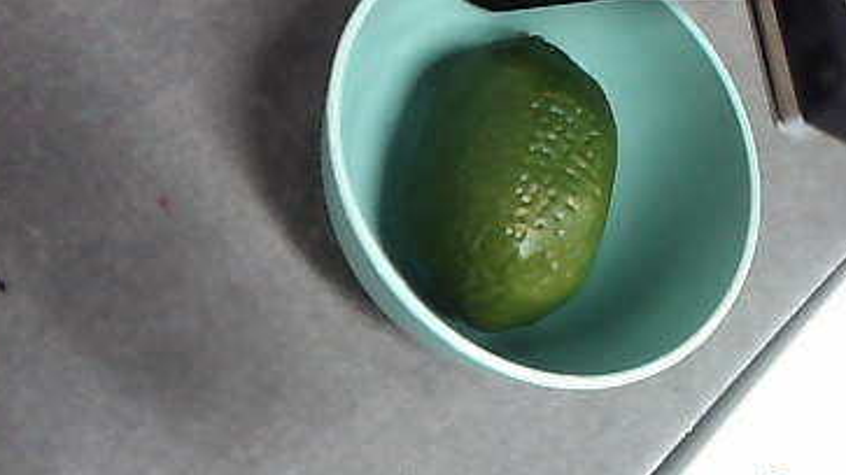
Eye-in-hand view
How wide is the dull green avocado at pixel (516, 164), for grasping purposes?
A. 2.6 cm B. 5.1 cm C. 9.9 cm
B

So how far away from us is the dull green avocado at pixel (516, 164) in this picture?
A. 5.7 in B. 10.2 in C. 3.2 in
B

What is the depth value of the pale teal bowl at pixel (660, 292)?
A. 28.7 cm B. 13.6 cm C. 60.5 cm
A

